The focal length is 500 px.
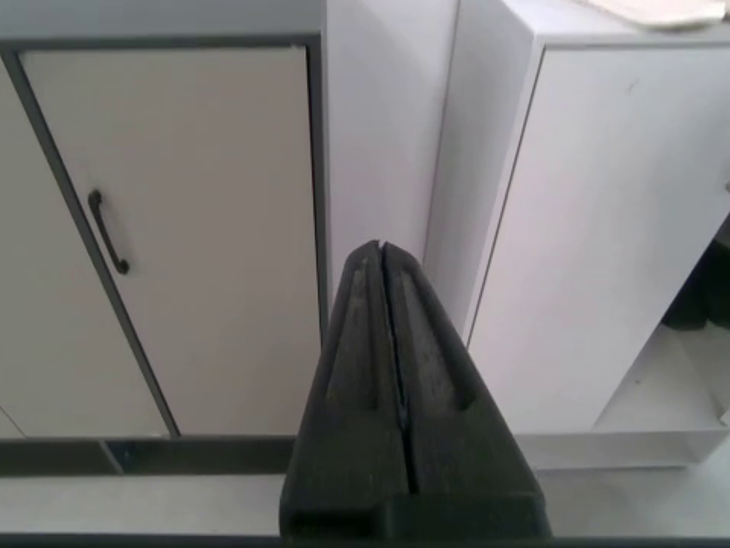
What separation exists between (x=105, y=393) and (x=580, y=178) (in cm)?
63.1

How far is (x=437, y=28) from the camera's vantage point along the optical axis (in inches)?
24.00

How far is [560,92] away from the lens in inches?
16.31

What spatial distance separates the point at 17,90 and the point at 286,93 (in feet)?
0.72

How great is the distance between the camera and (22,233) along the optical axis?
18.74 inches

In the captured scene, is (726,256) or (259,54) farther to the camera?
(726,256)

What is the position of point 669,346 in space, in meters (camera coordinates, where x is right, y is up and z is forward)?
(0.534, -0.127, 0.886)

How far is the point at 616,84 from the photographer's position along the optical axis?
41.3 centimetres

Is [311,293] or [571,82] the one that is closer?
[571,82]

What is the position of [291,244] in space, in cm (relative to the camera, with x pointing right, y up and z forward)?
(-7.6, 3.0, 50.8)

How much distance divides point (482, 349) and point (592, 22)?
0.38 m

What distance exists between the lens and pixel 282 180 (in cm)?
45.8

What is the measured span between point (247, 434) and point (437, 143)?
1.679 feet

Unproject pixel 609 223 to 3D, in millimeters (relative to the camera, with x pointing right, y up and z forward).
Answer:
(245, 51, 509)

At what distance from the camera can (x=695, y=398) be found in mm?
816

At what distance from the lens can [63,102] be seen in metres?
0.40

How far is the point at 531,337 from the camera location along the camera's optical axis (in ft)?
2.04

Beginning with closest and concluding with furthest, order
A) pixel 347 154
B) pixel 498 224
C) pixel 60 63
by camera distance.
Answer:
1. pixel 60 63
2. pixel 498 224
3. pixel 347 154

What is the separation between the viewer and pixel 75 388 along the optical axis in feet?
2.10

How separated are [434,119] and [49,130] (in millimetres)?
465

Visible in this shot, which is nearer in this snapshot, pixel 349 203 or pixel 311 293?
pixel 311 293

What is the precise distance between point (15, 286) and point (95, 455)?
42.5cm

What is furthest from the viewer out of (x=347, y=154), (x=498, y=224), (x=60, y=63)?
(x=347, y=154)
